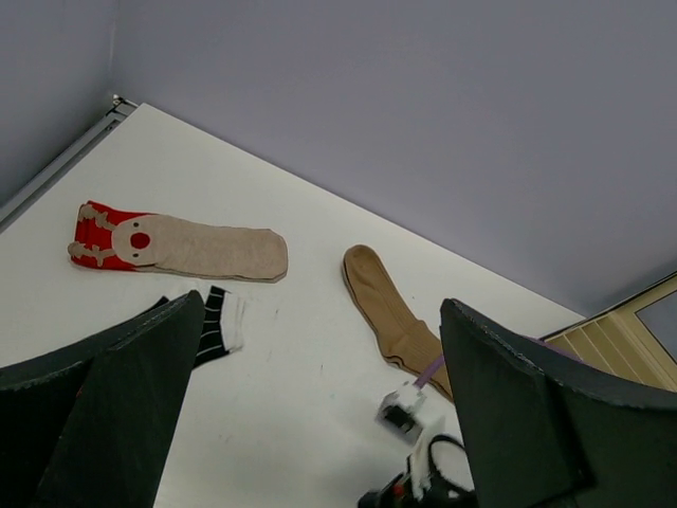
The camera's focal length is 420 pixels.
From the end effector fingertips to the sock at [407, 344] it is 0.434 meters.
